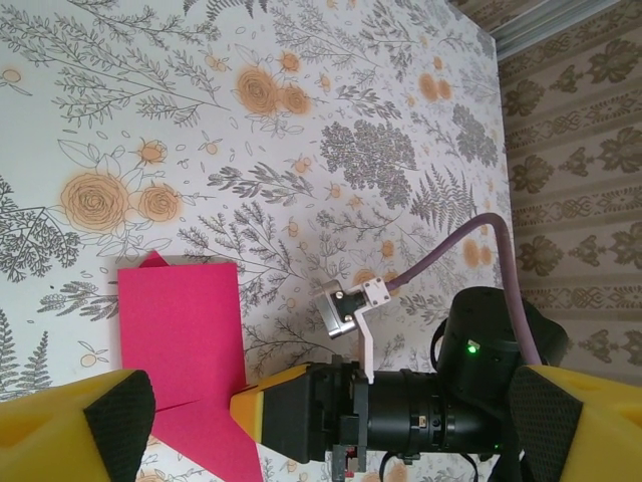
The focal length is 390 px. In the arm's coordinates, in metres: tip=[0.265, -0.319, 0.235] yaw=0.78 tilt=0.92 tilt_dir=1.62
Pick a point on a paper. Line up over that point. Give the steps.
Paper: at (182, 335)
Going straight down, the gripper lands at: (113, 343)
Gap right in the picture ≈ 0.042 m
Gap up in the picture ≈ 0.004 m
Picture right, in the arm's axes = (cos(yaw), sin(yaw)) = (cos(0.78), sin(0.78)) = (0.711, 0.703)
Picture up, in the arm's axes = (-sin(yaw), cos(yaw)) = (-0.703, 0.711)
Move = gap right × picture right + gap up × picture up = 0.042 × (0.711, 0.703) + 0.004 × (-0.703, 0.711) = (0.027, 0.032) m
Goal = tip + move = (0.265, -0.319) + (0.027, 0.032) = (0.292, -0.287) m
Length of the move = √(0.027² + 0.032²) = 0.042 m
Lined up before the move (within 0.02 m)? 0.042 ≥ 0.02, so no
